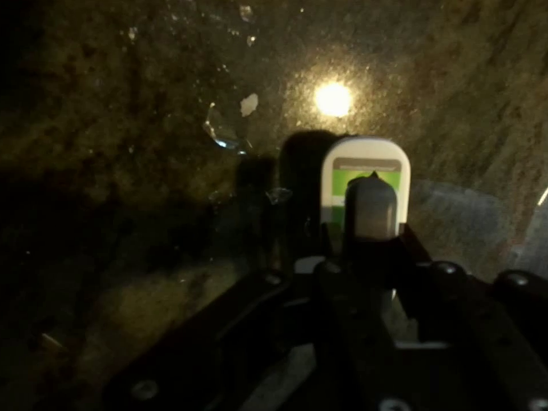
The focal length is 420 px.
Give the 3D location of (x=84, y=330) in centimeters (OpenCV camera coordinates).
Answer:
(-8.9, 5.9, 20.0)

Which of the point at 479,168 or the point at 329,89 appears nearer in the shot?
the point at 329,89

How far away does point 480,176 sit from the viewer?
0.242 metres

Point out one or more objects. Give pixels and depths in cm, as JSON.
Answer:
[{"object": "brush", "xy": [365, 149], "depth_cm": 17.1}]

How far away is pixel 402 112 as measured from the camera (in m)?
0.216

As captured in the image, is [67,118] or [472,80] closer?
[67,118]

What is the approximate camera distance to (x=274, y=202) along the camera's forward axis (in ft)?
0.688

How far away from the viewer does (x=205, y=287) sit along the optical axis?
8.32 inches

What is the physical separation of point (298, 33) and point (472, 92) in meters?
0.104

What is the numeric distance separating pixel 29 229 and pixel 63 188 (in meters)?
0.023

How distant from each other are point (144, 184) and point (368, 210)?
0.330 feet

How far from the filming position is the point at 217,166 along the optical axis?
197mm

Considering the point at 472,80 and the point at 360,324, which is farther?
the point at 472,80

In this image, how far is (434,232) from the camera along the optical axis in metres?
0.243

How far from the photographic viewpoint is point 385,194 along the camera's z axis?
0.500 ft

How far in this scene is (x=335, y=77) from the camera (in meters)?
0.202

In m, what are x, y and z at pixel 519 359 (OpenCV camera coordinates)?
(0.048, 0.030, 0.080)

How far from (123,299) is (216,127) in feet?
0.304
